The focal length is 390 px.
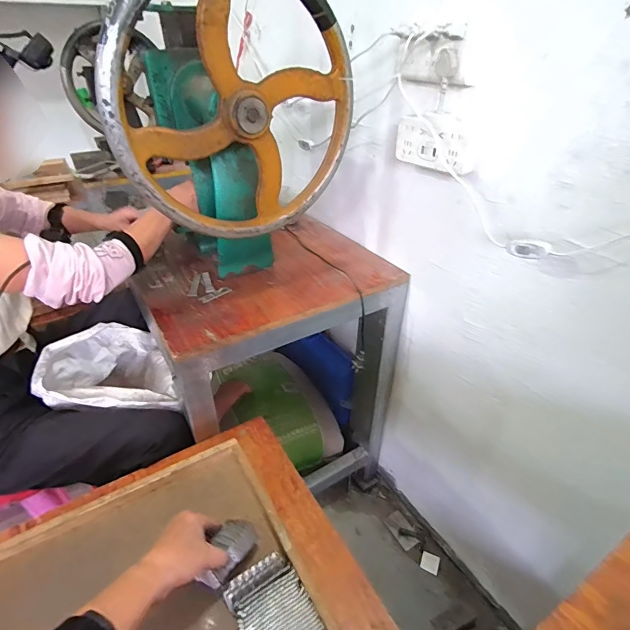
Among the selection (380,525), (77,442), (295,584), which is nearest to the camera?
(295,584)

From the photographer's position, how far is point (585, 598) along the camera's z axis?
1.093 ft

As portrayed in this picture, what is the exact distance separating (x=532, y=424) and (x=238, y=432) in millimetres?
541

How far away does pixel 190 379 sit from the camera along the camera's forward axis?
658mm

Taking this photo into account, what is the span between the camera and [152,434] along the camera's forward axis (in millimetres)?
725

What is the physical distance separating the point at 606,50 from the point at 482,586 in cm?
107.8

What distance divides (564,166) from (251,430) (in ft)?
2.21

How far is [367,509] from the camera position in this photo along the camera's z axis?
117.2 cm

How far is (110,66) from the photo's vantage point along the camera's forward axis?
480 mm

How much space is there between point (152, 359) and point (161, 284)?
237 mm

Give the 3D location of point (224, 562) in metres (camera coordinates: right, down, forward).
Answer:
(-0.107, 0.292, 0.460)

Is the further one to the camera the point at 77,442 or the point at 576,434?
the point at 77,442

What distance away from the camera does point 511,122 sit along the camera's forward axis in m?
0.57

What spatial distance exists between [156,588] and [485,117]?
2.418 feet

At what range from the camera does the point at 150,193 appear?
573 mm

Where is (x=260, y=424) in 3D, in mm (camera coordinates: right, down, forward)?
(-111, 224, 792)

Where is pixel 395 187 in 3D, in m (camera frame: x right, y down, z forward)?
(0.165, -0.264, 0.804)

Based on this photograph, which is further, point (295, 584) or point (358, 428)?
point (358, 428)

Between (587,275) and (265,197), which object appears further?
(265,197)

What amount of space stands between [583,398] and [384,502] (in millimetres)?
758

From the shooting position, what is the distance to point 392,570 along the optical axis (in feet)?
3.44

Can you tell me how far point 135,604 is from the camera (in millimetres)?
368

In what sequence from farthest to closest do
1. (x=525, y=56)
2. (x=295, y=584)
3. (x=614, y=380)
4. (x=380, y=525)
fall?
(x=380, y=525) → (x=614, y=380) → (x=525, y=56) → (x=295, y=584)
